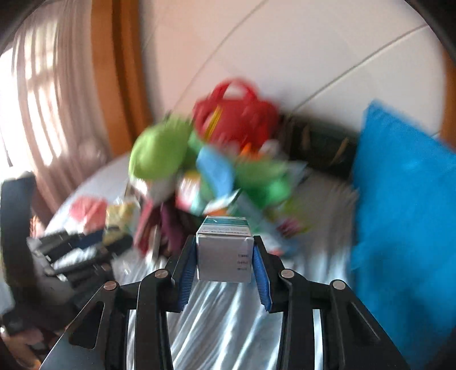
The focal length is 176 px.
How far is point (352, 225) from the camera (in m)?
0.33
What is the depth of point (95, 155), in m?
1.19
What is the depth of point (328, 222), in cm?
34.6
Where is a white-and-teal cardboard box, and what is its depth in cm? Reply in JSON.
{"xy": [225, 250], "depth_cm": 10.2}
